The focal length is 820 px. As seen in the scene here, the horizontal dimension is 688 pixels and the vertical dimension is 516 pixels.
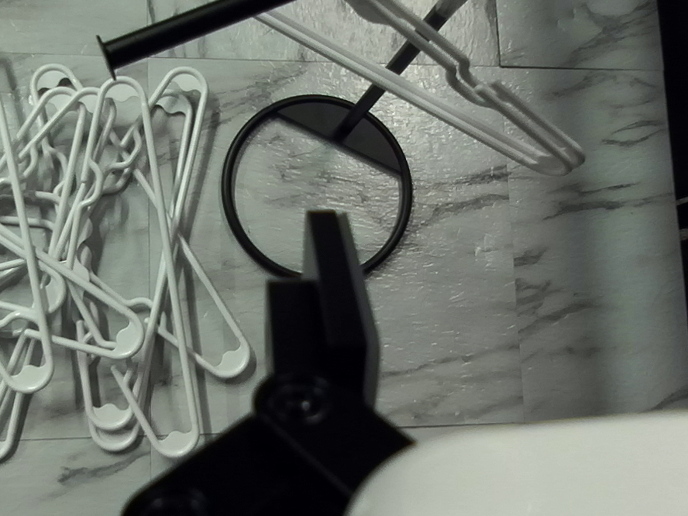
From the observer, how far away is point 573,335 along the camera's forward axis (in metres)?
0.737

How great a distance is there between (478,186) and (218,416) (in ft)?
0.974

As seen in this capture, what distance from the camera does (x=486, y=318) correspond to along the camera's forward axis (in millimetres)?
718

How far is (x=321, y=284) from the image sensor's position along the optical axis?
0.398 feet

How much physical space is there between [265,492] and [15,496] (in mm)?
573

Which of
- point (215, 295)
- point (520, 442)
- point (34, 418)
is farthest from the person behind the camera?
point (215, 295)

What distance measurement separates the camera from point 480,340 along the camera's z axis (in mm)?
714

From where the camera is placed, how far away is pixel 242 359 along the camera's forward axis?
65.2 centimetres

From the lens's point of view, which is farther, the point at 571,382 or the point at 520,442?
the point at 571,382

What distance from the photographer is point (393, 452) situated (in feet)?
0.294

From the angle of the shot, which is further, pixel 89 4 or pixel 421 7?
pixel 421 7

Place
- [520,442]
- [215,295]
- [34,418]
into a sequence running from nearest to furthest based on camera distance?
1. [520,442]
2. [34,418]
3. [215,295]

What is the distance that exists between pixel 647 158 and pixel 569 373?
0.209m

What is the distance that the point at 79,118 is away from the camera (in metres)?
0.636

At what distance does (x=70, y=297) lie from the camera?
62.8 cm

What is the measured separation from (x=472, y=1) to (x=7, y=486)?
56.6cm

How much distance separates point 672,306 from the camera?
0.766 meters

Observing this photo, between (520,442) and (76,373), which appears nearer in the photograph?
(520,442)

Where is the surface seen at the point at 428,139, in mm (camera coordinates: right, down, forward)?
(71, -102, 727)

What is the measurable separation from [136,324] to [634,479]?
585 millimetres

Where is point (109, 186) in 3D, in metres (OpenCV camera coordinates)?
(-0.187, -0.057, 0.639)

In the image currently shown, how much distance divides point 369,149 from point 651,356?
0.301m

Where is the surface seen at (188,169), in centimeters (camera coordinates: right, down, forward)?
(-12.7, -7.2, 66.0)
